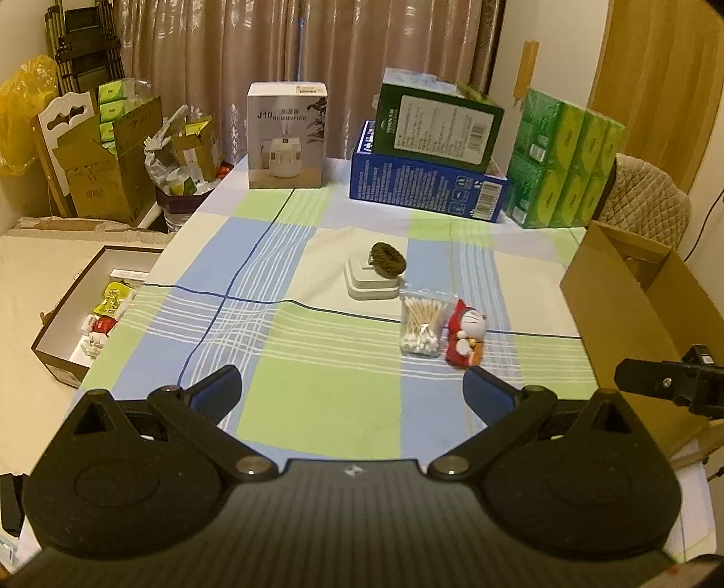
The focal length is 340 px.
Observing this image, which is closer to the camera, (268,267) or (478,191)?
(268,267)

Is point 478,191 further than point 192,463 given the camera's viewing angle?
Yes

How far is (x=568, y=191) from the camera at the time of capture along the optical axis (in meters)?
0.56

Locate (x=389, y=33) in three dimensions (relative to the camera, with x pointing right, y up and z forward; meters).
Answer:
(0.158, 1.092, 1.151)

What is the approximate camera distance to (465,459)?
61mm

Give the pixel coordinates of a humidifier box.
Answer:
(286, 136)

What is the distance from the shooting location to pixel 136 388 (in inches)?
11.01

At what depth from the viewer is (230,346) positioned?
338 mm

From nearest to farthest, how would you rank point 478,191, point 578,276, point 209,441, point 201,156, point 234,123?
point 209,441 < point 578,276 < point 478,191 < point 201,156 < point 234,123

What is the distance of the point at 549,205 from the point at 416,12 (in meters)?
1.10

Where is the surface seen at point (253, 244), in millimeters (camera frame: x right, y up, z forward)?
(-143, 61, 467)

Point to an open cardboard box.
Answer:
(634, 299)

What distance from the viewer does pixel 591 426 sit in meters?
0.06

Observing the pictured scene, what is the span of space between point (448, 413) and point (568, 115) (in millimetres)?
522

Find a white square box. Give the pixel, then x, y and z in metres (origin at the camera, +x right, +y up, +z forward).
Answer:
(372, 282), at (0.023, 0.006, 0.400)

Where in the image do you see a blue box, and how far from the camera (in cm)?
[430, 181], 54.8 cm

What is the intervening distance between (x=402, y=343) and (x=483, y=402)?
0.813ft

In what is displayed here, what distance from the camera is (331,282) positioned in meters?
0.43

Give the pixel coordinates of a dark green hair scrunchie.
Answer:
(387, 259)

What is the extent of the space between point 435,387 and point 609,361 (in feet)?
0.76

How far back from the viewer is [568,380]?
1.117 ft

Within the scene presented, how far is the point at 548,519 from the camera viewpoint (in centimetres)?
4.0
